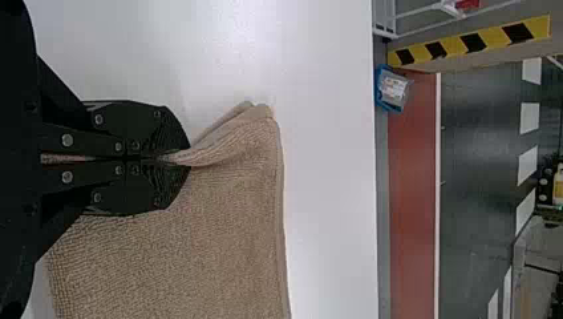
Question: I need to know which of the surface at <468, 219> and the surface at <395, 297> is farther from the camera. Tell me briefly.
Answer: The surface at <468, 219> is more distant.

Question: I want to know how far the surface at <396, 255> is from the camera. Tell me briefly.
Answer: Approximately 2.19 m.

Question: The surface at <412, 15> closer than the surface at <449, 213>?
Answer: yes

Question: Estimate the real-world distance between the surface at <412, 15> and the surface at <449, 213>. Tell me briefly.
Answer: Best guess: 1.90 m.

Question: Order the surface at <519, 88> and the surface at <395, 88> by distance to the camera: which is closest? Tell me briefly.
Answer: The surface at <395, 88> is closer to the camera.

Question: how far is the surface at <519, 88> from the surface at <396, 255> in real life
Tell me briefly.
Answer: Just about 3.82 m.

